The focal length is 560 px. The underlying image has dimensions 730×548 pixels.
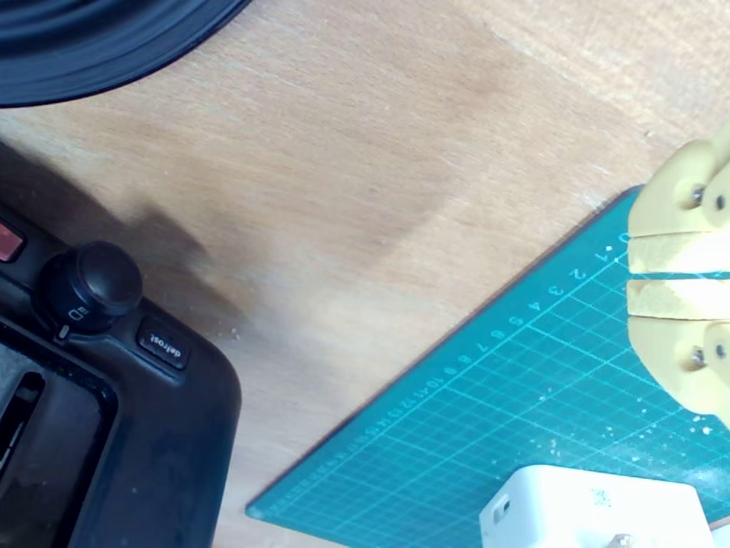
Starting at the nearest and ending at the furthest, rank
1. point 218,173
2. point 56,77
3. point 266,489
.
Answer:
point 56,77 < point 218,173 < point 266,489

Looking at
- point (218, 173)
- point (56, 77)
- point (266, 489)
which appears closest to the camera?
point (56, 77)

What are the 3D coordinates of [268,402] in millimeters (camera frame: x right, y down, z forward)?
(-71, 95, 412)

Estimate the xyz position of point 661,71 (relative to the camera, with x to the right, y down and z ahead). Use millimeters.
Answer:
(118, -81, 240)

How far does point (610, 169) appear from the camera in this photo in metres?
0.27

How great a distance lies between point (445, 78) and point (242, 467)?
1.214 ft

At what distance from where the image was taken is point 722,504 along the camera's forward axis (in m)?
0.48

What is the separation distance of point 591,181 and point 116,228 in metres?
0.24

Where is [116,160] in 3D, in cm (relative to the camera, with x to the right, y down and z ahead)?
(-12.3, -5.7, 27.4)

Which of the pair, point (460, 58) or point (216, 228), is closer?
point (460, 58)

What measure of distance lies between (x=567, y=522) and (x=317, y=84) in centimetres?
35.0

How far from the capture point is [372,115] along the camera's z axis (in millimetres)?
254

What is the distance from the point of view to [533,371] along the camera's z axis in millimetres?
369

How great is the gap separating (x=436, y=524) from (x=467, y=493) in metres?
0.06

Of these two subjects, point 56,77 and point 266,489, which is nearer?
point 56,77

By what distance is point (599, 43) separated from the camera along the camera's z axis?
0.23 m

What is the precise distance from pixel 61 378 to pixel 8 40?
0.451ft

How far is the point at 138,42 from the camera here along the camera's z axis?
213 millimetres

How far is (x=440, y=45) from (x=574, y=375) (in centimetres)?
23.0

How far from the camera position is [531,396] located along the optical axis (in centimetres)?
38.7

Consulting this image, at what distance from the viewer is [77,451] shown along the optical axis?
0.731ft

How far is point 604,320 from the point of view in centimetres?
33.3

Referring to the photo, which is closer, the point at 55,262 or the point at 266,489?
the point at 55,262
